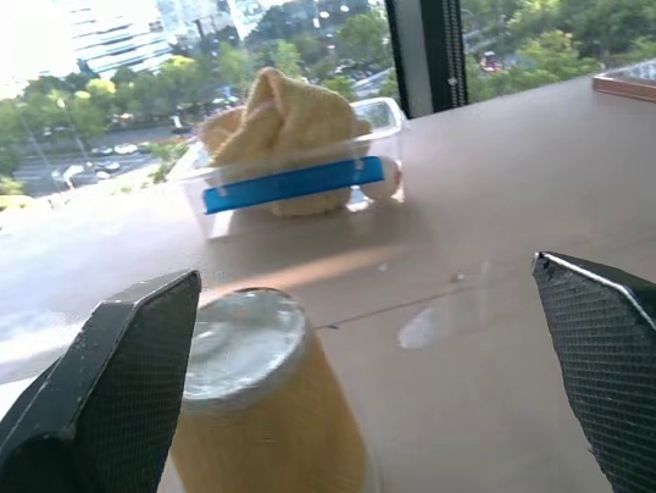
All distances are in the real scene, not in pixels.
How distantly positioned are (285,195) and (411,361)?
19.7 centimetres

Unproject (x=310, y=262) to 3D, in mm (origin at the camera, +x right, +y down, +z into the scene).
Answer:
(-13, 13, 366)

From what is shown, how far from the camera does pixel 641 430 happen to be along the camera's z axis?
68 millimetres

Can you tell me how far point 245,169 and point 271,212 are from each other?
80 mm

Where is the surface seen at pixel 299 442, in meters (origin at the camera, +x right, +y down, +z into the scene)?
(-0.008, 0.056, 0.136)

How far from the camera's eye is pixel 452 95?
2.985 ft

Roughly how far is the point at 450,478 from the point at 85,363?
160 millimetres

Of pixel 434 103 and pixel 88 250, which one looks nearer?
pixel 88 250

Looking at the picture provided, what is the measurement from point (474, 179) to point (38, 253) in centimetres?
46.9

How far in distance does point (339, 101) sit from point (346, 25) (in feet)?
2.560

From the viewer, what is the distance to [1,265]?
0.518 m

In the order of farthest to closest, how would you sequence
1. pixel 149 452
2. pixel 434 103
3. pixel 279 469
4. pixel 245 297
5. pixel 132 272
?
pixel 434 103, pixel 132 272, pixel 245 297, pixel 279 469, pixel 149 452

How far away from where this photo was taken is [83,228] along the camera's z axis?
565 millimetres

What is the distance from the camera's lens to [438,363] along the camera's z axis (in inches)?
9.48

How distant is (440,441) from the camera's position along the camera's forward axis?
0.198 meters

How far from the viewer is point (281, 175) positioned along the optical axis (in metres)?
0.395

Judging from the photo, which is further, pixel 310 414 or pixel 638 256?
pixel 638 256

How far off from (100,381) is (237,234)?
1.264 ft

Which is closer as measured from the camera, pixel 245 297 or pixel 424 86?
pixel 245 297

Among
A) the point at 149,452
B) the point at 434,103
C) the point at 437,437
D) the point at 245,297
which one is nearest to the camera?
the point at 149,452

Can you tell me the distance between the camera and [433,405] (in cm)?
21.6

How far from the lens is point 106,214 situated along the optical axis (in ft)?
1.963

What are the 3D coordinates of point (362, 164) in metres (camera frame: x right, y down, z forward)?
(0.028, -0.067, 0.393)
